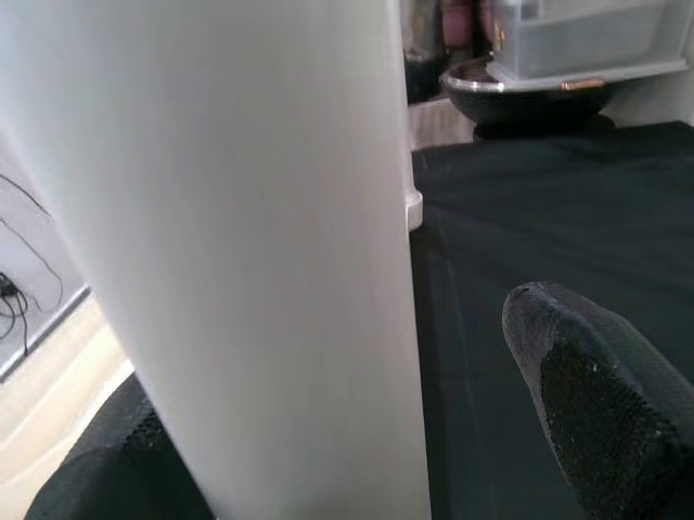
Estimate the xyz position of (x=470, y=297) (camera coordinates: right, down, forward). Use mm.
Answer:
(120, 41, 435)

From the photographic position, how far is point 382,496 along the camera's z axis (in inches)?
2.65

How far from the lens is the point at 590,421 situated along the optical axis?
6.7cm

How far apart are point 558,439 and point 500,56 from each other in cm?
82.7

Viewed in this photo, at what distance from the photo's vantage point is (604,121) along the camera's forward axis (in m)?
0.79

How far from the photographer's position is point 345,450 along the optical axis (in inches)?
2.44

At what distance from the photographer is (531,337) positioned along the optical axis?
8.5 centimetres

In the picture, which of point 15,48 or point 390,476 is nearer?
point 15,48

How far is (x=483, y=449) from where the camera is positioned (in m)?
0.29

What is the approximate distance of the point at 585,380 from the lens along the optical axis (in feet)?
0.22

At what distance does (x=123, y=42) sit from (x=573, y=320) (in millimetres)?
76

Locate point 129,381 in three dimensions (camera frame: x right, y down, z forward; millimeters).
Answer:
(-34, 19, 67)

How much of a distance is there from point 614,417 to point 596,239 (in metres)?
0.49

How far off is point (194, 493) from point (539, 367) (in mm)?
62

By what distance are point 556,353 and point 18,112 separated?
85mm

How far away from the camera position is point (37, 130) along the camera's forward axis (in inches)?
2.01

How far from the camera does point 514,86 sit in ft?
2.38

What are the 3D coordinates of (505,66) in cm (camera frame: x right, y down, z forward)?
(27.1, -32.7, 75.8)
